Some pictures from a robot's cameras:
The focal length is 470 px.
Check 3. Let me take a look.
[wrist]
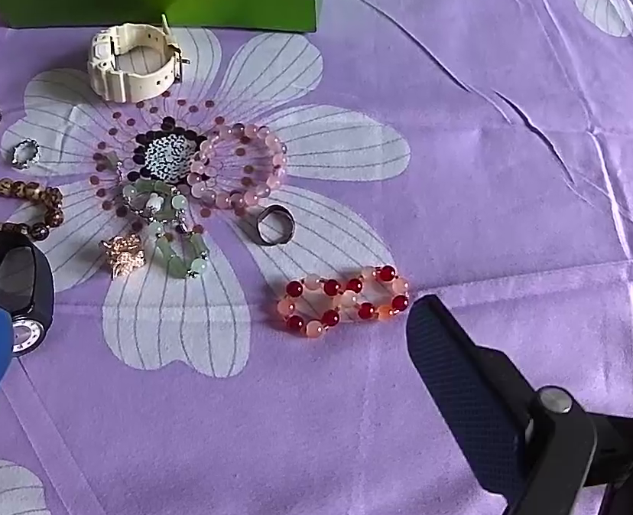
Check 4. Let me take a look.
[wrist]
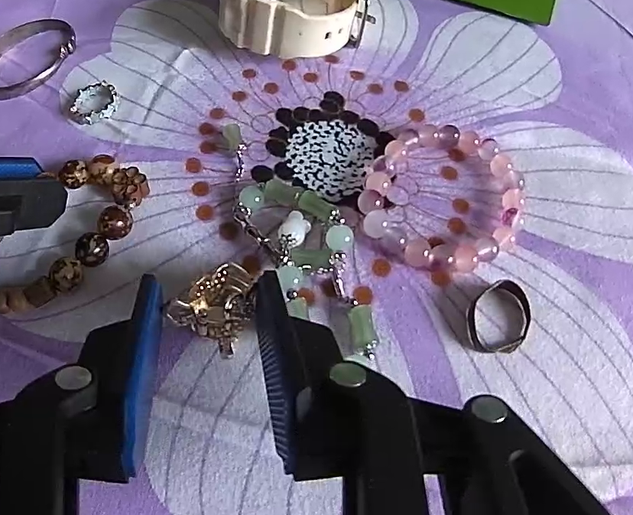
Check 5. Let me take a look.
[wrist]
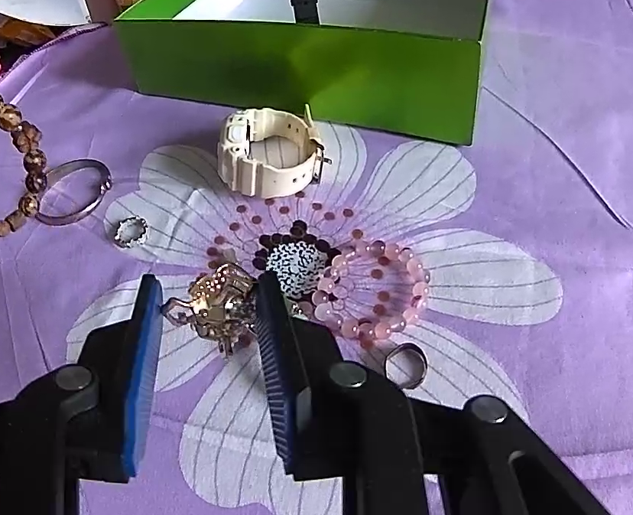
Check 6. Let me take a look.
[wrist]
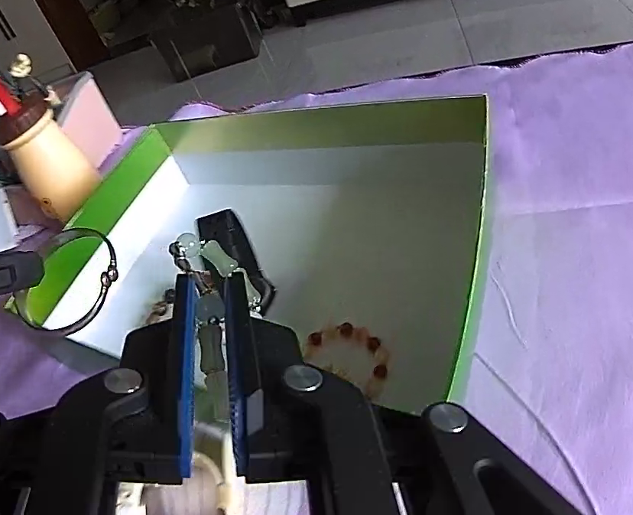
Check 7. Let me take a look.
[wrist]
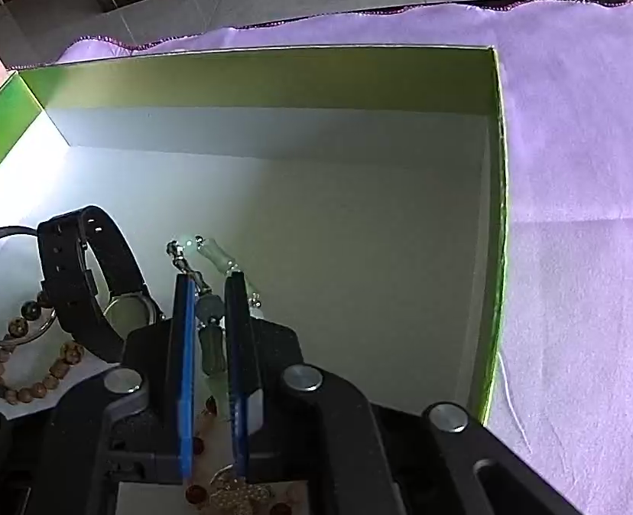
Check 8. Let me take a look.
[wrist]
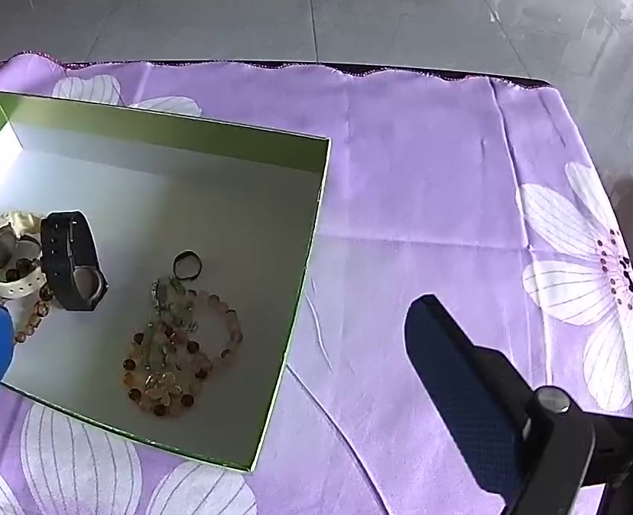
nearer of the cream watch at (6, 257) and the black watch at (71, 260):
the black watch
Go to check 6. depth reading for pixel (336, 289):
12 inches
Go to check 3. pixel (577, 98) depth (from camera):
11 inches
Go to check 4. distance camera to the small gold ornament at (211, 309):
5 inches
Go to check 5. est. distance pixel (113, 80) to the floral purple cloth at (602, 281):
17 inches
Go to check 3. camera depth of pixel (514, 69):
12 inches
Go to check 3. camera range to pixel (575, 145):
11 inches
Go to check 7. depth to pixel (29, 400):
7 inches
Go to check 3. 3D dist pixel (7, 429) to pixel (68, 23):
12 inches
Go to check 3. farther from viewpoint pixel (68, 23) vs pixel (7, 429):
pixel (68, 23)
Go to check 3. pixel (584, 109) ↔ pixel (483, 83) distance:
3 inches
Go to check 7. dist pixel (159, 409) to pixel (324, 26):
12 inches
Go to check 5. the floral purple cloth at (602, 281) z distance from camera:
9 inches
